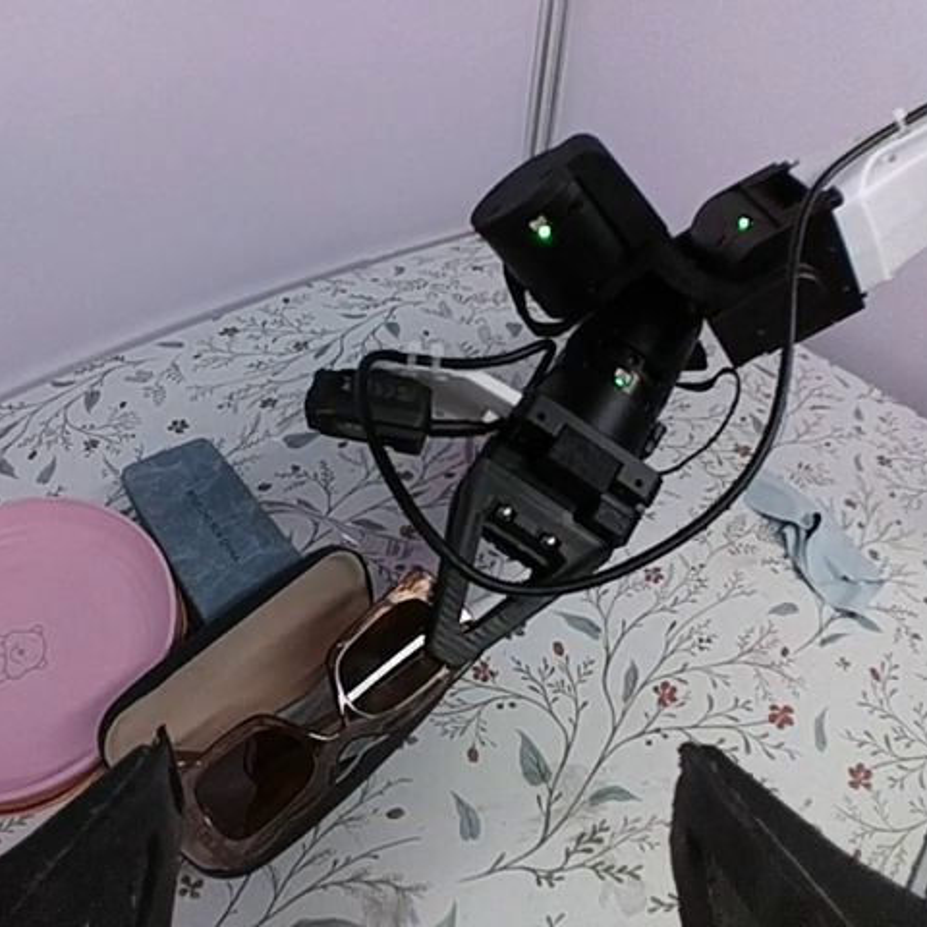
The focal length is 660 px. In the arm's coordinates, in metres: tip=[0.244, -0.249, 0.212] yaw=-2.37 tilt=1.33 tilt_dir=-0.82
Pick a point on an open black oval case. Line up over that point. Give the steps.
Open black oval case: at (197, 667)
Going straight down, the gripper lands: below the picture
Offset right in the picture ≈ -0.086 m
Offset up in the picture ≈ 0.106 m
Picture right, in the arm's axes = (cos(yaw), sin(yaw)) = (cos(-2.37), sin(-2.37)) = (-0.717, -0.697)
Picture up, in the arm's axes = (-sin(yaw), cos(yaw)) = (0.697, -0.717)
Move = offset right × picture right + offset up × picture up = -0.086 × (-0.717, -0.697) + 0.106 × (0.697, -0.717) = (0.136, -0.016) m
New position = tip + move = (0.244, -0.249) + (0.136, -0.016) = (0.380, -0.265) m
Length of the move = √(0.136² + (-0.016)²) = 0.137 m
Lined up before moving (within 0.02 m)? 0.137 ≥ 0.02, so no
